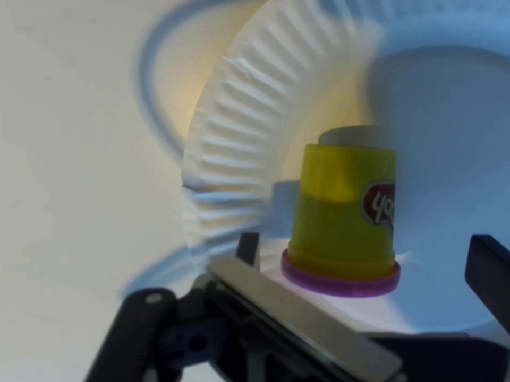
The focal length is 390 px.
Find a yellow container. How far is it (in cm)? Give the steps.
Location: (346, 212)
Edge pixels: (337, 296), (352, 146)
Apparent span = √((352 - 337)² + (296 - 146)²) = 151 px
Physical span ≈ 5.4 cm
Distance from the camera = focal length · physical span / apparent span = 390 · 5.4 / 151 = 13.9 cm
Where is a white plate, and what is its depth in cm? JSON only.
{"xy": [237, 122], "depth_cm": 16.8}
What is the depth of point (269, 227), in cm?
18.3
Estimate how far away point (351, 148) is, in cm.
14.0
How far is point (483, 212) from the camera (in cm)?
17.8
